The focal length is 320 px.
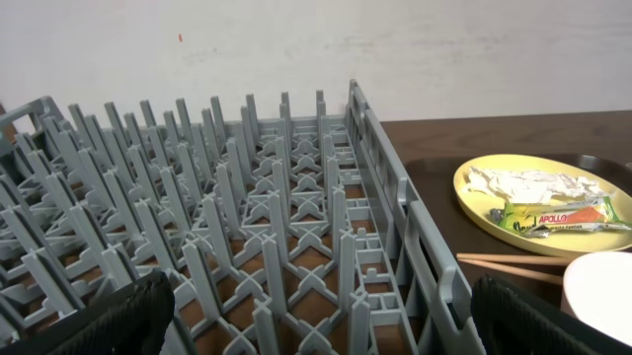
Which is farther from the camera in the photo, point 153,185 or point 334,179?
point 153,185

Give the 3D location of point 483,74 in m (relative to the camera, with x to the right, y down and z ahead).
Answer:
(0.295, -0.187, 0.572)

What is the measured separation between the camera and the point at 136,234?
344mm

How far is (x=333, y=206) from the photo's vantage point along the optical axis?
0.28m

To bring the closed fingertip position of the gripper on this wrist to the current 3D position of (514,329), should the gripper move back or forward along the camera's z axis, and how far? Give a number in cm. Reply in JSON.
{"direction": "back", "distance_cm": 2.4}

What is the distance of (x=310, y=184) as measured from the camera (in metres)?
0.41

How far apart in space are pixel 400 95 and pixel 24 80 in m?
0.66

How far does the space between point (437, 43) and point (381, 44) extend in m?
0.10

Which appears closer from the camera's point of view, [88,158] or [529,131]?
[88,158]

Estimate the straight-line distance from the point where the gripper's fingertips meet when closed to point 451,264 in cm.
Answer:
11.6

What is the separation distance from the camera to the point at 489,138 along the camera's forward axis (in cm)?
53.4

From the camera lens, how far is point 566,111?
0.62 meters

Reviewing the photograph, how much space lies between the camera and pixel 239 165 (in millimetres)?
373

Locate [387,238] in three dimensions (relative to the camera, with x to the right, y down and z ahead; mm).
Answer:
(64, 56, 301)

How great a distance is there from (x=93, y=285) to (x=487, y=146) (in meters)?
0.55

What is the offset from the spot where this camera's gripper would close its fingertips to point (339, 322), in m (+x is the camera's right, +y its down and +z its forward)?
(0.017, 0.081, 0.157)

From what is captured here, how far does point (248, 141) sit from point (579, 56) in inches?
23.37

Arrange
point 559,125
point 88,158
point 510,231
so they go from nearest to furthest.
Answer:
1. point 510,231
2. point 88,158
3. point 559,125

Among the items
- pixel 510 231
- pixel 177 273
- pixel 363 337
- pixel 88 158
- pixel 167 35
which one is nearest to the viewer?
pixel 363 337

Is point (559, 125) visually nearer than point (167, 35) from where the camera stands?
No

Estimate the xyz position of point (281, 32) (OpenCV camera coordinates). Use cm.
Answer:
(-6.1, -24.1, 52.6)

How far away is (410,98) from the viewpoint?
0.59m

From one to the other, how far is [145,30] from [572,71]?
2.442 feet

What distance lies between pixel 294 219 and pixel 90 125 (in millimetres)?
331

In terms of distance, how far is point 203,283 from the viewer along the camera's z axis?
0.763 ft

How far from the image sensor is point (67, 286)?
238 millimetres

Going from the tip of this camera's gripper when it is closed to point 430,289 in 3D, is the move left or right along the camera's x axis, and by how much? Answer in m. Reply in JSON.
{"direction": "right", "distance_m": 0.071}
